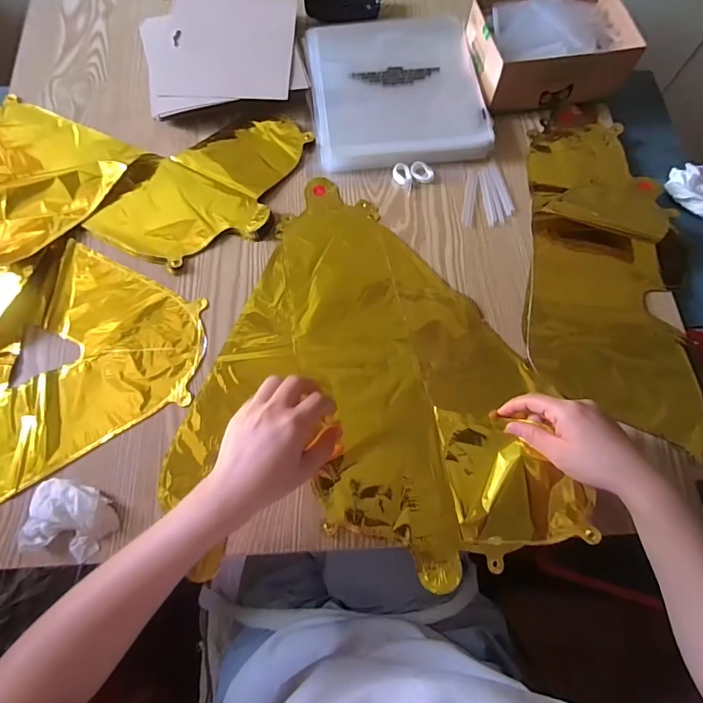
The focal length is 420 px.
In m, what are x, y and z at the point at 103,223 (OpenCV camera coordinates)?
(-0.295, -0.152, 0.503)

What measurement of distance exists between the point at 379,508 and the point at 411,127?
1.492 ft

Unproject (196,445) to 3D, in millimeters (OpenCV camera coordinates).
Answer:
(-155, 93, 421)

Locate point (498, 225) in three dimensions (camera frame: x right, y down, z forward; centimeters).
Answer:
(17.7, -15.2, 50.9)

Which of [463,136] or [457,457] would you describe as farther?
[463,136]

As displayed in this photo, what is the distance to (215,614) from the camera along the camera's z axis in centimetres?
60.7

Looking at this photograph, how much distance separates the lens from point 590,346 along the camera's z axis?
45.0 cm

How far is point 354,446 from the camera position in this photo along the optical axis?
419 millimetres

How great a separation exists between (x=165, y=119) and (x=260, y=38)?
0.17 m

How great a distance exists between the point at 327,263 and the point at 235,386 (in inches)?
6.84

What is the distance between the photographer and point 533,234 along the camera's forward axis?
1.656 feet

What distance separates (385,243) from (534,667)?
1.990 ft

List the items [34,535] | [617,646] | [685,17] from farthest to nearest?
[685,17] → [617,646] → [34,535]

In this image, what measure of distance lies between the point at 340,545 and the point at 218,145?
19.57 inches

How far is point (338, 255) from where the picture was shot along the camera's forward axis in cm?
49.3

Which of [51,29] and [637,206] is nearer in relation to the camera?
[637,206]

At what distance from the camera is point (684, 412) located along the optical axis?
43.4 centimetres

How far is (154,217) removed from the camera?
0.50 meters

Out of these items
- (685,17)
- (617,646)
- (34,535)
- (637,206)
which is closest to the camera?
(34,535)

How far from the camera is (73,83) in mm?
578

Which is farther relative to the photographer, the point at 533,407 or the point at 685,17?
the point at 685,17

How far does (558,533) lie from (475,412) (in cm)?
12.8

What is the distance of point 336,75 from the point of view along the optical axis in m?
0.55
